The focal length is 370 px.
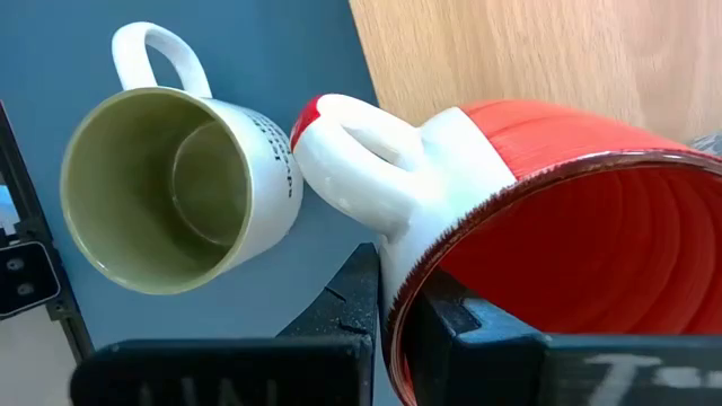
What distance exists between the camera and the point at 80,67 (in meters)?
0.265

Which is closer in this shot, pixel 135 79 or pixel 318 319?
pixel 318 319

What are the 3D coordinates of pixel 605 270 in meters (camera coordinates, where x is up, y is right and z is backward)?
(-0.022, 0.081, -0.121)

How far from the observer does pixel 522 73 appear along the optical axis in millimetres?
186

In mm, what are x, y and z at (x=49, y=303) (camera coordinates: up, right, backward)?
(-79, -246, -286)

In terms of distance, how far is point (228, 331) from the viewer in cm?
27.2

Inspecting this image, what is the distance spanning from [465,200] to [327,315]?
0.120ft

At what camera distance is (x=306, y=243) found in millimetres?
257

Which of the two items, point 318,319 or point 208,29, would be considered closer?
point 318,319

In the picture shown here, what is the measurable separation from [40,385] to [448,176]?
15.35 inches

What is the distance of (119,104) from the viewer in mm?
174

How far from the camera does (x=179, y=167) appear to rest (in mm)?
251

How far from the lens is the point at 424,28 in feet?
0.620

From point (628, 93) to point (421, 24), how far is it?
0.362 feet

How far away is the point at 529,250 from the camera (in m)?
0.124

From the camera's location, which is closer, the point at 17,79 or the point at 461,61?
the point at 461,61

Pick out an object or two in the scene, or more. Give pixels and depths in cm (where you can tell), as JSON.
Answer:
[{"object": "white handle", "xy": [367, 164], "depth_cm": 8.6}, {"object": "olive-lined mug", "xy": [169, 193], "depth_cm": 25.0}, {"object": "red mug", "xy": [542, 214]}]
